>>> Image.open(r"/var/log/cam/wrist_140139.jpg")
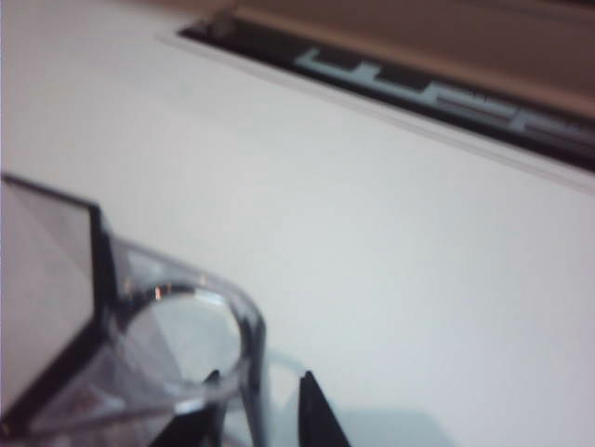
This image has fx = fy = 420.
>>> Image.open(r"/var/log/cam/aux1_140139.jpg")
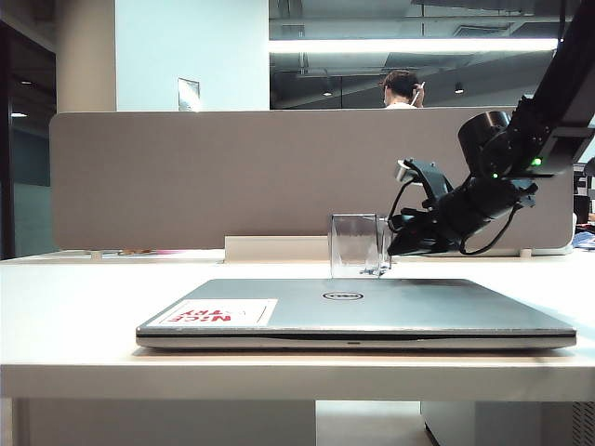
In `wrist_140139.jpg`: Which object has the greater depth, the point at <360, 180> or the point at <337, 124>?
the point at <337, 124>
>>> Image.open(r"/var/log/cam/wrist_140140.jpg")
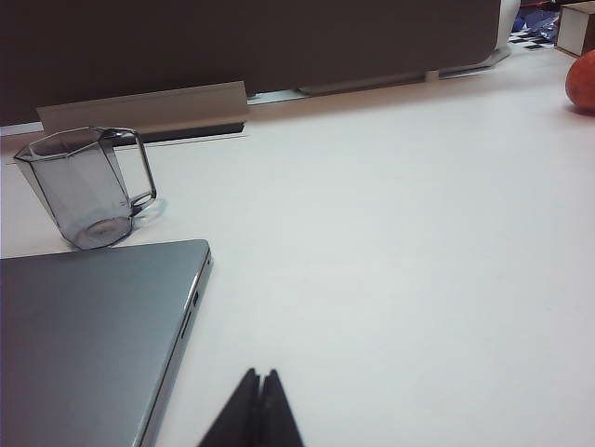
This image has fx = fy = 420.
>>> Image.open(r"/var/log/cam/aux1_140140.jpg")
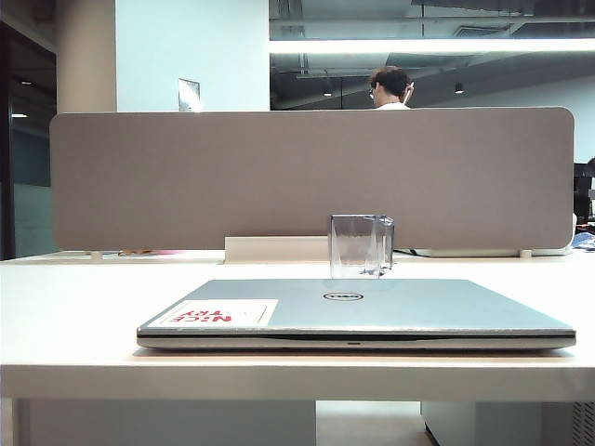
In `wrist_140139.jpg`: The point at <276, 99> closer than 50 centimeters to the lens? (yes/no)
yes
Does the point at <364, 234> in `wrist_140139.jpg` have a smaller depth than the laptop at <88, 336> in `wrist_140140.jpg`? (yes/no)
yes
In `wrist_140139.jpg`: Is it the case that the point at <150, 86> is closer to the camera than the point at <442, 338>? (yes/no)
no
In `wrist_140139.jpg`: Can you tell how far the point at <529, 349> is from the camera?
17.3 centimeters
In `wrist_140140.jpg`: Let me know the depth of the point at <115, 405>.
24.1 centimeters
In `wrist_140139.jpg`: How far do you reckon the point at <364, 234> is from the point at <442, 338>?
6.5 centimeters
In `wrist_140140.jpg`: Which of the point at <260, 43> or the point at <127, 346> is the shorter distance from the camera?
the point at <127, 346>
